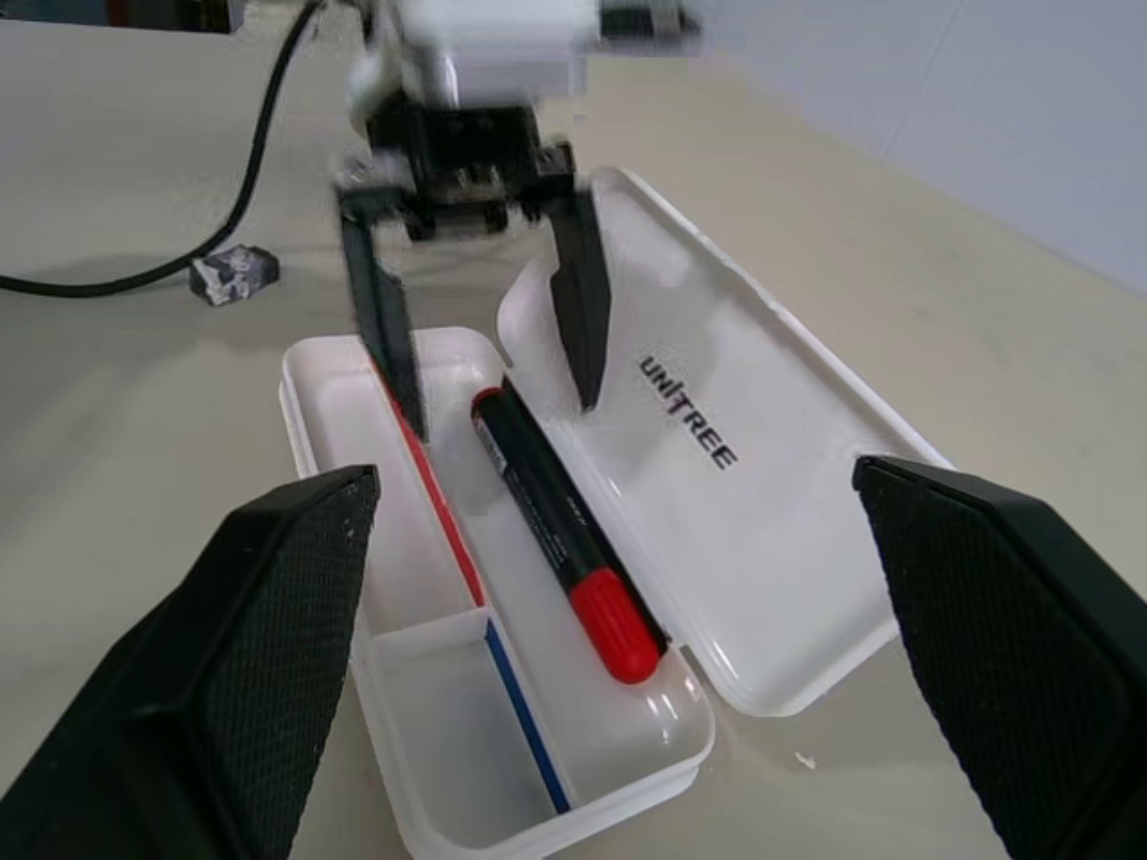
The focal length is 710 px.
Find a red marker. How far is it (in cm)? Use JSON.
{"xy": [615, 622], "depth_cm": 21.6}
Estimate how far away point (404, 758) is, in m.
0.173
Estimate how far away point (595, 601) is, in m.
0.221
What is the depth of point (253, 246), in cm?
33.7
